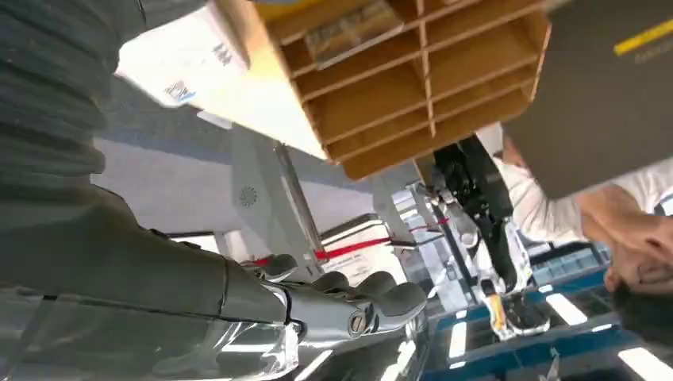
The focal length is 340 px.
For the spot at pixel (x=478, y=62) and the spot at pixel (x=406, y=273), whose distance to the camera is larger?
The spot at pixel (x=406, y=273).
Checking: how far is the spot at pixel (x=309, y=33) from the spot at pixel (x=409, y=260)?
Roughly 8.4 metres.
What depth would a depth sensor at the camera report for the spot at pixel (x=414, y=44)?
Roughly 0.3 metres.
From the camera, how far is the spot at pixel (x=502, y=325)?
Roughly 2.0 metres.
